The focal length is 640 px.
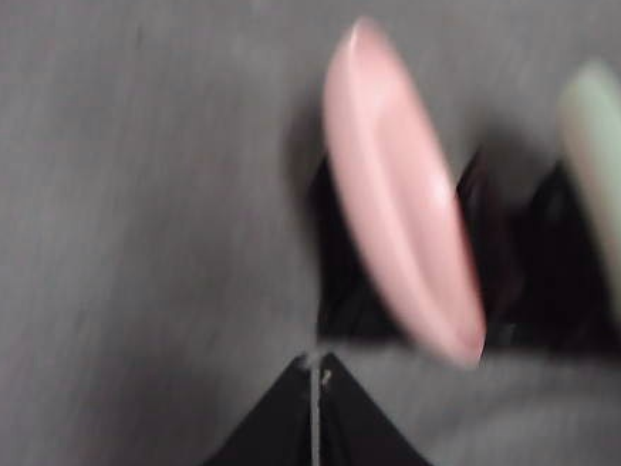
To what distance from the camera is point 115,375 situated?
34.7cm

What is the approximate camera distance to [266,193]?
1.459ft

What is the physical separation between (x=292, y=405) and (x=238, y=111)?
0.402 m

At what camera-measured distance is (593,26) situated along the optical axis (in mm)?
703

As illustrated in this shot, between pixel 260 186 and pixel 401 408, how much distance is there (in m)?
0.174

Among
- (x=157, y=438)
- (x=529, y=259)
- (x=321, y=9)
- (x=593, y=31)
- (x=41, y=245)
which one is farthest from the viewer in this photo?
(x=593, y=31)

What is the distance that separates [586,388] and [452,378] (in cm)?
9.6

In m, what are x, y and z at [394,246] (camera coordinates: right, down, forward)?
(0.036, 0.006, 0.279)

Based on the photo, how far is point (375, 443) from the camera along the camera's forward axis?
0.289ft

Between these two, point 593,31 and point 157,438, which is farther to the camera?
point 593,31

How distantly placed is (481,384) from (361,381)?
0.080m

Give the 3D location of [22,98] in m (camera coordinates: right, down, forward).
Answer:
(-0.192, -0.090, 0.433)

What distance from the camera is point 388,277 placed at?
0.920 ft

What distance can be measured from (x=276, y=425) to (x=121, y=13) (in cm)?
47.9

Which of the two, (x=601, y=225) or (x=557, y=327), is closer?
(x=601, y=225)

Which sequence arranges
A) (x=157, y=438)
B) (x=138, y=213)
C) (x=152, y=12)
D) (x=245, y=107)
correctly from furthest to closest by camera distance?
(x=152, y=12)
(x=245, y=107)
(x=138, y=213)
(x=157, y=438)

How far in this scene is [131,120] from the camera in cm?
44.9

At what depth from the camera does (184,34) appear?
20.14 inches

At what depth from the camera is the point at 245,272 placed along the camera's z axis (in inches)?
15.96

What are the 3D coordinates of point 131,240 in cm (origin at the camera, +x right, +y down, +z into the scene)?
(-10.9, 0.5, 39.6)

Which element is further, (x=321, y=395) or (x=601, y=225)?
(x=601, y=225)

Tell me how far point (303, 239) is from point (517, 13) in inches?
15.95

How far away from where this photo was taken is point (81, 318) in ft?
1.179
